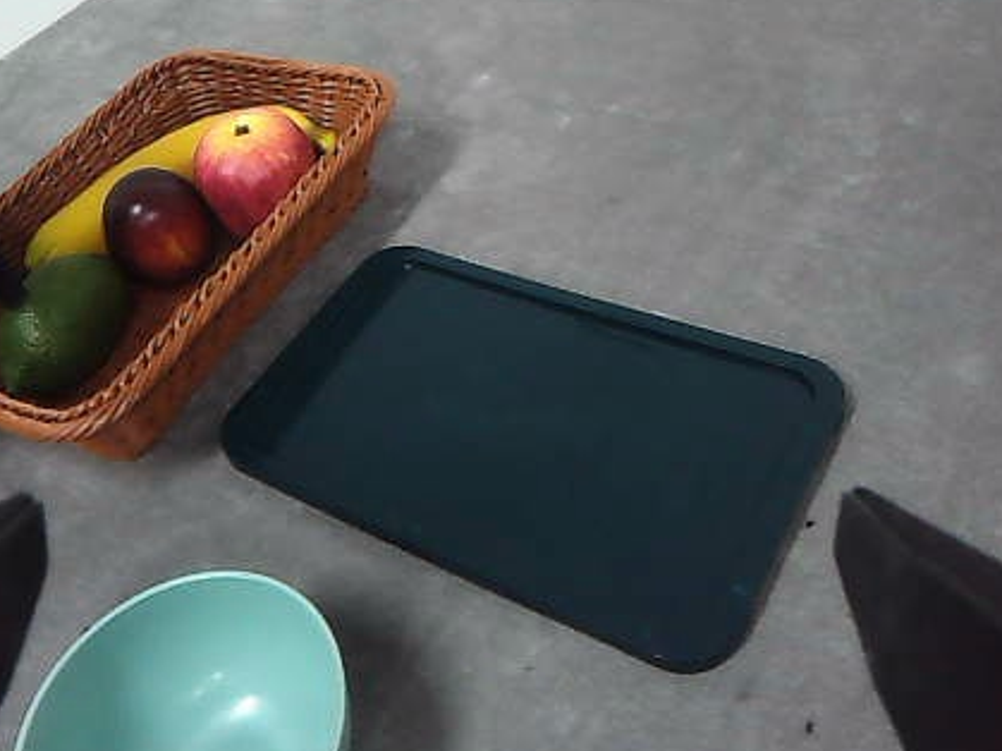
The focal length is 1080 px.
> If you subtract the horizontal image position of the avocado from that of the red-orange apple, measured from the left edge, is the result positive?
Yes
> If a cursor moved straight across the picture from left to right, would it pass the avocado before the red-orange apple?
Yes
